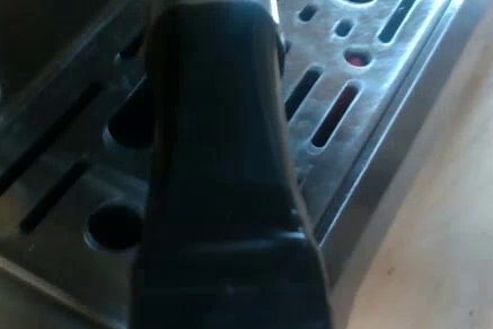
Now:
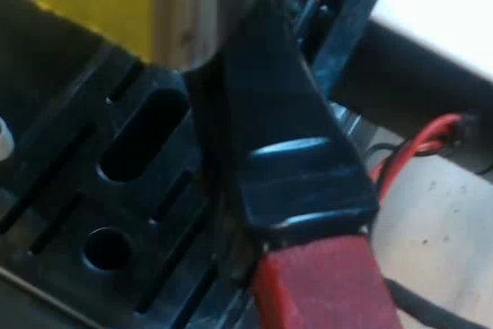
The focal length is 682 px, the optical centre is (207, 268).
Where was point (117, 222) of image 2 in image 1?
[129, 194]
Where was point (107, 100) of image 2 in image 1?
[118, 56]
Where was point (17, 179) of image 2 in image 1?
[7, 146]
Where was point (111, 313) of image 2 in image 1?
[120, 304]
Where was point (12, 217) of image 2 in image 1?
out of view
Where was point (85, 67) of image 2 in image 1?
[91, 20]
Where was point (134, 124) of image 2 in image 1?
[151, 83]
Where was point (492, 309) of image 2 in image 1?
out of view
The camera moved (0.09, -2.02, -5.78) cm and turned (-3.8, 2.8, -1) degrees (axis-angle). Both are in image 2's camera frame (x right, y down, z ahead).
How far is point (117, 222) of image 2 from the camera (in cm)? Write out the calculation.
Same point in image 1: (129, 194)
Lens distortion: small
Without the rotation = (129, 194) rotated by (3.8, -2.8, 1) degrees = (96, 145)
Disparity in y = 145 − 222 = -77 px
Pixels from centre = 145 − 268 = -123 px
Depth = (focal length × move down − pixels from centre × move ahead) / disparity = (682 × (-2.02) − (-123) × (-5.78)) / (-77) = (-1377.64 − 710.94) / (-77) = -2088.58 / (-77) = 27.1 cm
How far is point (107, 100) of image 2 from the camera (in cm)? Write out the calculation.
Same point in image 1: (118, 56)
Lens distortion: small
Without the rotation = (118, 56) rotated by (3.8, -2.8, 1) degrees = (86, 2)
Disparity in y = 2 − 100 = -98 px
Pixels from centre = 2 − 268 = -266 px
Depth = (focal length × move down − pixels from centre × move ahead) / disparity = (682 × (-2.02) − (-266) × (-5.78)) / (-98) = (-1377.64 − 1537.48) / (-98) = -2915.12 / (-98) = 29.7 cm
